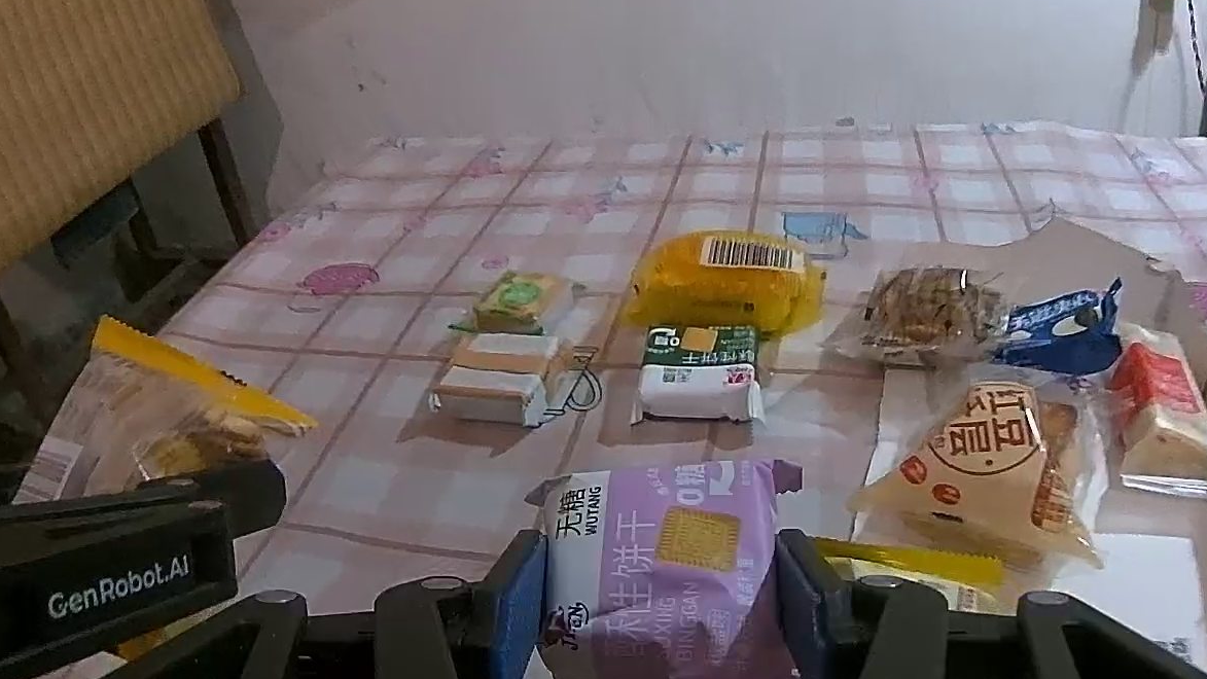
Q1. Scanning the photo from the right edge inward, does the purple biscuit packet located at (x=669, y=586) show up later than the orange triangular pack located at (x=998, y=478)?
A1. yes

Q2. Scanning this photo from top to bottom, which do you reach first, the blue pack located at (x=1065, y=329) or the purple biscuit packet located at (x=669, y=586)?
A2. the blue pack

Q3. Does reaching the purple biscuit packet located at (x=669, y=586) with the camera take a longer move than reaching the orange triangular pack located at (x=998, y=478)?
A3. no

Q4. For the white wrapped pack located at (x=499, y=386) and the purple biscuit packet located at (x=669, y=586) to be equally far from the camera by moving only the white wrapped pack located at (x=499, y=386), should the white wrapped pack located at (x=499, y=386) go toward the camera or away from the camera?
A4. toward the camera

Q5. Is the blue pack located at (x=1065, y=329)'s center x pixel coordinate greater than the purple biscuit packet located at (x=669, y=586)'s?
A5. yes

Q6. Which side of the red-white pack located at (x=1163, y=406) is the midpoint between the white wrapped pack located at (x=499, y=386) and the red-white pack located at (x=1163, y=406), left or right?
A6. left

